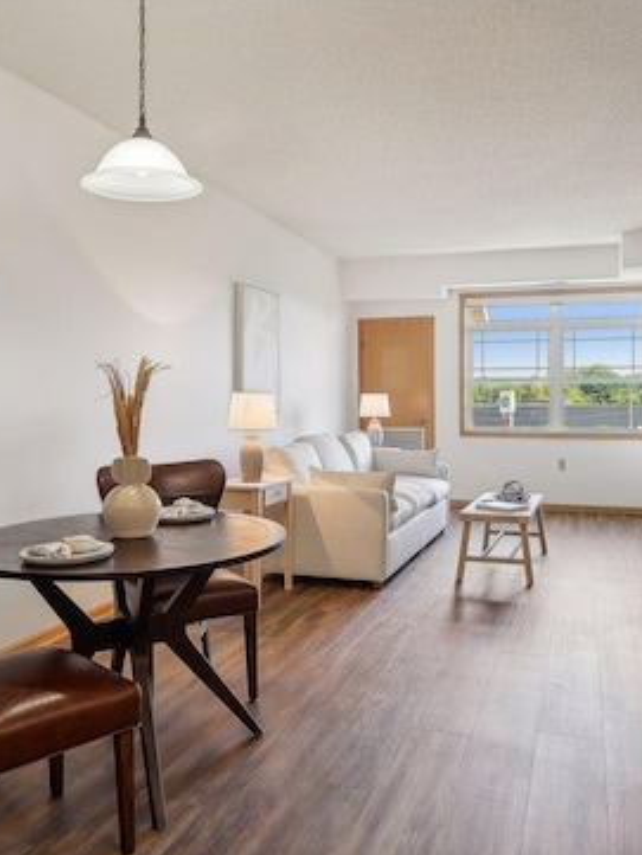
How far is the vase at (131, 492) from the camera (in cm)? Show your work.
Edge pixels: (131, 455), (131, 539)
Actual size ≈ 27.1 cm
Size in pixels = 539 - 455 = 84 px
Focal length ≈ 790 px
Distance from the camera = focal length · actual size / size in pixels = 790 · 27.1 / 84 = 254.9 cm
